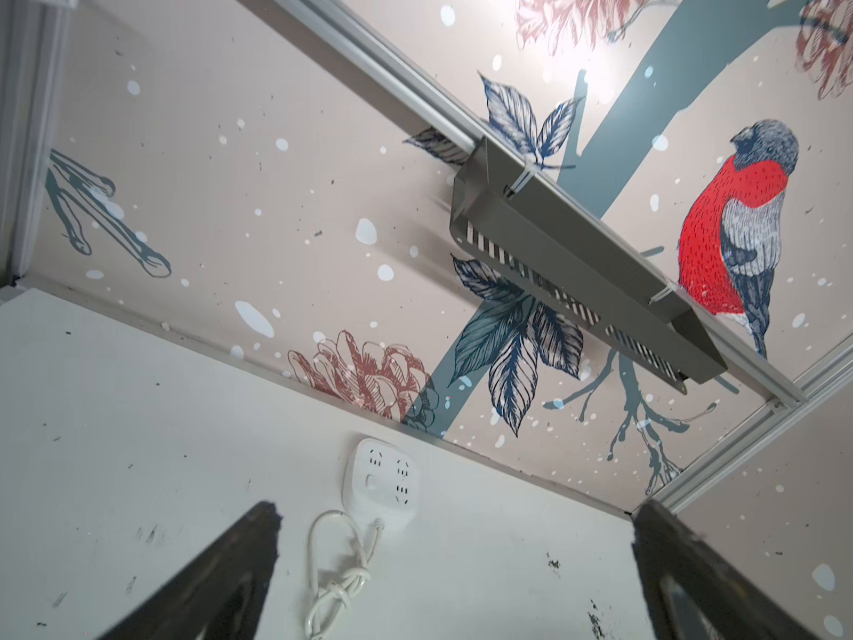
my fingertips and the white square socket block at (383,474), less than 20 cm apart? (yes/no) No.
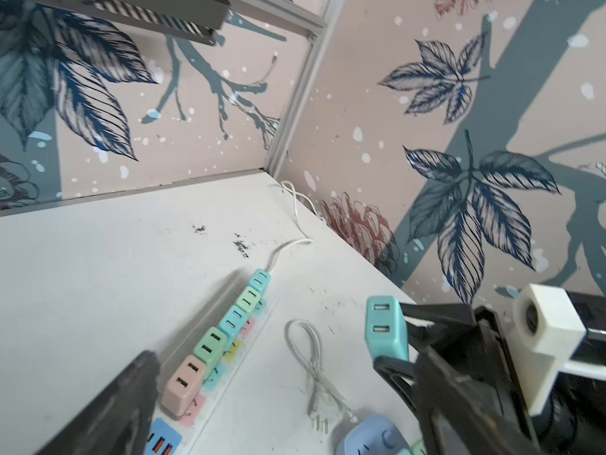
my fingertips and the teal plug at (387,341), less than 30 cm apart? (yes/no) Yes.
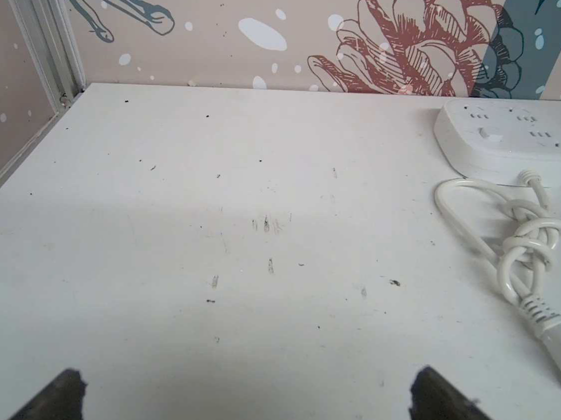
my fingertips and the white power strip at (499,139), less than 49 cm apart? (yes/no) Yes.
